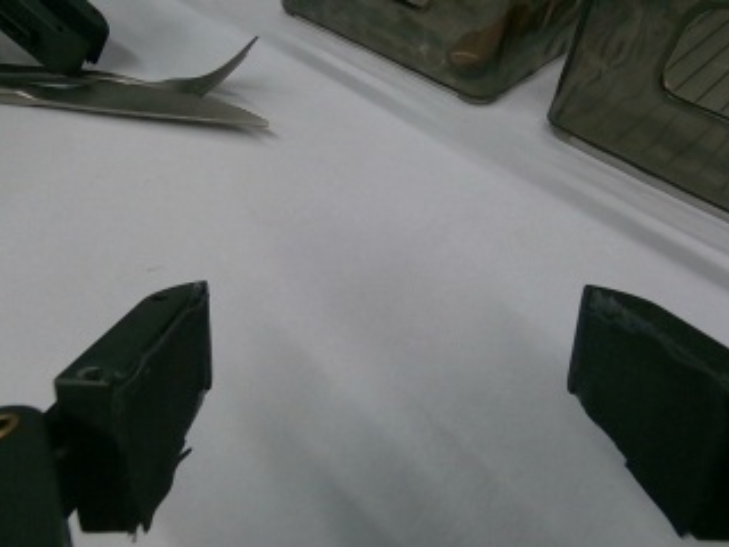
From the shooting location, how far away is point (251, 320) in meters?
0.15

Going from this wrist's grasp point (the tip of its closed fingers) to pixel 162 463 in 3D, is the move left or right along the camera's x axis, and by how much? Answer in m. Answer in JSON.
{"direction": "left", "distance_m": 0.034}

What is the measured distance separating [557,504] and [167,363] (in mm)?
99

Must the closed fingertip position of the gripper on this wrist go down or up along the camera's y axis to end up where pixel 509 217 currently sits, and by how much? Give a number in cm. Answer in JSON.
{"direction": "up", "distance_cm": 2.7}

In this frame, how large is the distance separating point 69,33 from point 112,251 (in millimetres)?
121

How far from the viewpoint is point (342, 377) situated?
14.3 centimetres

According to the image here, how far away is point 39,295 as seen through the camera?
0.16 m

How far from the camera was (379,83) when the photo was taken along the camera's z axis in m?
0.24

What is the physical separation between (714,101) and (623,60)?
0.256 ft

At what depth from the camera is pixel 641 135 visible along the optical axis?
18.3 cm

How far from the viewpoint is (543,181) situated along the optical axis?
0.19 meters

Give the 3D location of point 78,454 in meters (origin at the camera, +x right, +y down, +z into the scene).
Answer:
(-0.037, 0.024, 0.063)

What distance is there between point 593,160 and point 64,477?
202mm

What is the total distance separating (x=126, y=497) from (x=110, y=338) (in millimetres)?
22

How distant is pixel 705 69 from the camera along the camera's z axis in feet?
0.78

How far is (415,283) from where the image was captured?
164 millimetres

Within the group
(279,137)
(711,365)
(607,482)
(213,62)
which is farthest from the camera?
(213,62)

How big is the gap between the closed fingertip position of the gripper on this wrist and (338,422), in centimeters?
4.2

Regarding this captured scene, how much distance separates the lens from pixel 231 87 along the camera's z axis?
0.24 m

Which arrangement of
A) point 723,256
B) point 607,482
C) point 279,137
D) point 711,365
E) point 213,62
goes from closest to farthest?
point 711,365, point 607,482, point 723,256, point 279,137, point 213,62

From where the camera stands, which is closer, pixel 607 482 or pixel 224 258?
pixel 607 482

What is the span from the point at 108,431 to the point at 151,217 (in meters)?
0.14

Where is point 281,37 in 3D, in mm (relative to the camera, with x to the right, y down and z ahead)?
(-46, -129, 269)

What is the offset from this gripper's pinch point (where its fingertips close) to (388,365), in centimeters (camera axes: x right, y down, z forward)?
(0.3, 2.0, 3.2)

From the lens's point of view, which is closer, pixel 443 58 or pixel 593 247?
pixel 593 247

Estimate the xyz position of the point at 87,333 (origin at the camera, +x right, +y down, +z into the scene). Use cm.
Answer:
(-8.8, 1.9, 15.3)

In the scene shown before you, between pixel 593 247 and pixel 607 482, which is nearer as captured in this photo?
pixel 607 482
